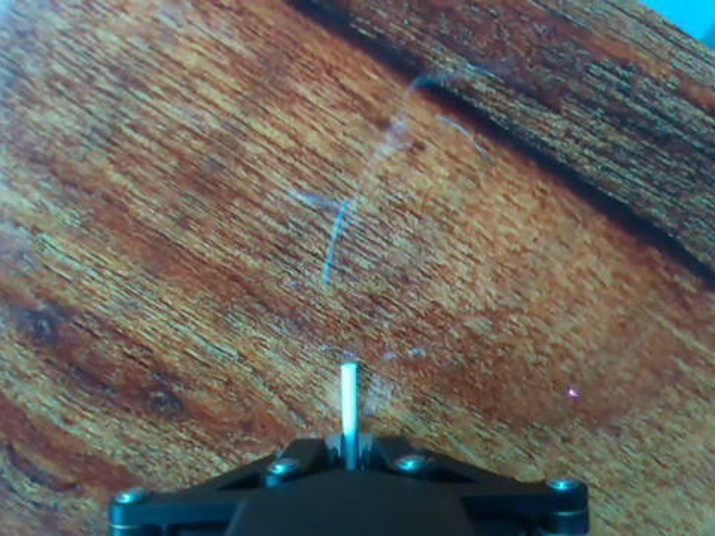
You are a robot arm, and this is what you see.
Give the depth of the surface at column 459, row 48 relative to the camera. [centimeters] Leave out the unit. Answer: 23.2
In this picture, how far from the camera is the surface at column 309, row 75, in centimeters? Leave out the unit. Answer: 23.9
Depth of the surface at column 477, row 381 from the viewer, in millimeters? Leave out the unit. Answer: 259
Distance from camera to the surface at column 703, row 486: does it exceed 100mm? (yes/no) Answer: Yes
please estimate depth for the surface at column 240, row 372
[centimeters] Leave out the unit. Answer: 26.7
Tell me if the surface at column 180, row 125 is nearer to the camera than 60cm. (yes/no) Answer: Yes
